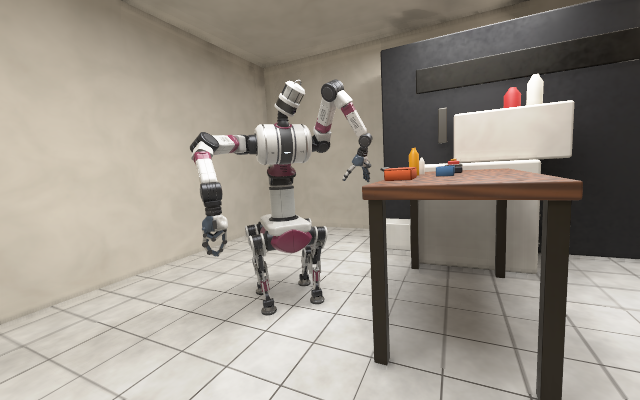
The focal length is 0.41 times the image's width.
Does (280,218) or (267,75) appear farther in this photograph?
(267,75)

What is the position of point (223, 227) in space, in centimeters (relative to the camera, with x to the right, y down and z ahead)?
(-36.1, 10.3, 104.2)

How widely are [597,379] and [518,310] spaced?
525 millimetres

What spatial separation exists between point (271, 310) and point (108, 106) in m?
2.18

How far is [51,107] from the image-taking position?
79.31 inches

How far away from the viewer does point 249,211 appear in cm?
395.7

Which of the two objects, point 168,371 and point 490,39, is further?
point 490,39

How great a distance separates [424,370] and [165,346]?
1.29 meters

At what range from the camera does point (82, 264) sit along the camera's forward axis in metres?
2.18

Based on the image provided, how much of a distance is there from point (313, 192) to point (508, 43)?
9.024 feet

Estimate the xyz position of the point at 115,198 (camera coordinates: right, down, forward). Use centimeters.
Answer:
(-175.9, -1.3, 239.5)

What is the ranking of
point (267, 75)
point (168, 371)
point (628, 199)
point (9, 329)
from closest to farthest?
point (168, 371) < point (9, 329) < point (628, 199) < point (267, 75)

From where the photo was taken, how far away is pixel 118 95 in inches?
95.11

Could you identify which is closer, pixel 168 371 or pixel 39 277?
pixel 168 371

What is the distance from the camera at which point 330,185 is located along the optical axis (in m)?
4.02

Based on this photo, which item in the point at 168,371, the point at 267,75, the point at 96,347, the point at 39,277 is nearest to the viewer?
the point at 168,371

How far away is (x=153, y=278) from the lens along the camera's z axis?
8.016ft

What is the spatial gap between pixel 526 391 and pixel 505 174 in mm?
904

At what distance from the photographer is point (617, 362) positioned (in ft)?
3.84

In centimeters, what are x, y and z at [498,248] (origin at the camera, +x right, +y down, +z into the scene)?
(130.1, 35.4, 202.9)

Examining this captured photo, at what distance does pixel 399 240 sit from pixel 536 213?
3.773 ft

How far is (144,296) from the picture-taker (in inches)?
82.12

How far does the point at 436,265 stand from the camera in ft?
7.76
